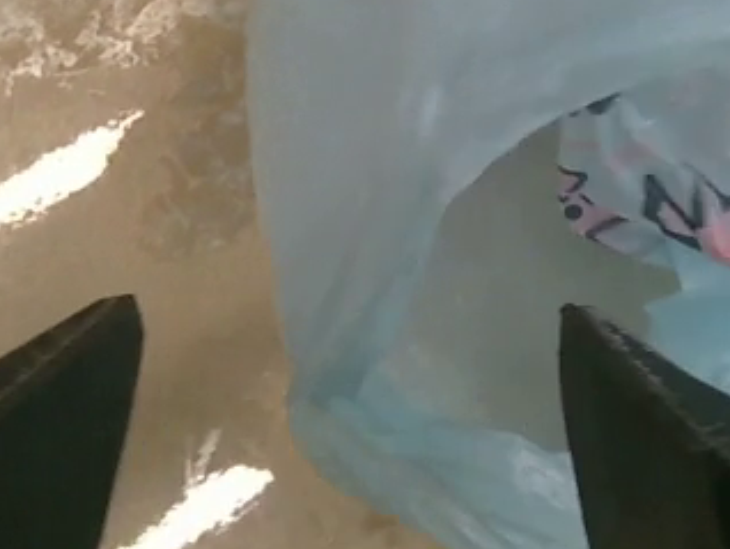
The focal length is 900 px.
> Estimate the camera's range to pixel [637, 352]. (Unit: centimetres) Roughly is fine.
12 cm
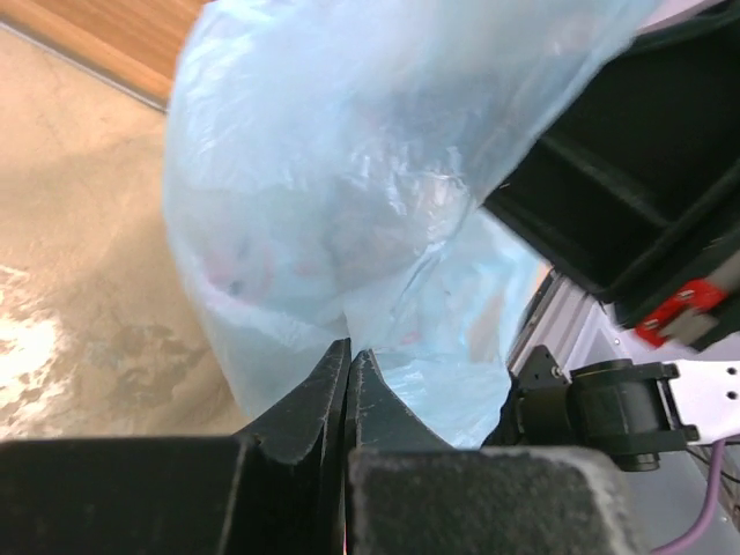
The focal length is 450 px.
> Estimate the camera's range to pixel [519, 538]. (Unit: centimetres) Roughly is fine.
3 cm
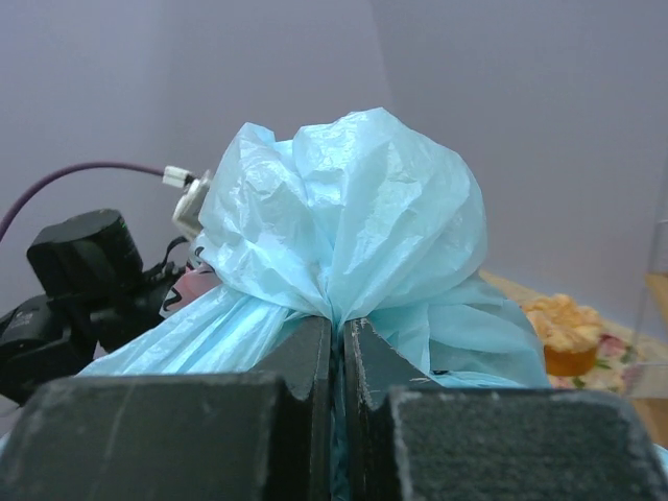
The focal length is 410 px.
> Estimate the camera's range to pixel [533, 200]. (Unit: centimetres) Roughly is fine.
72 cm
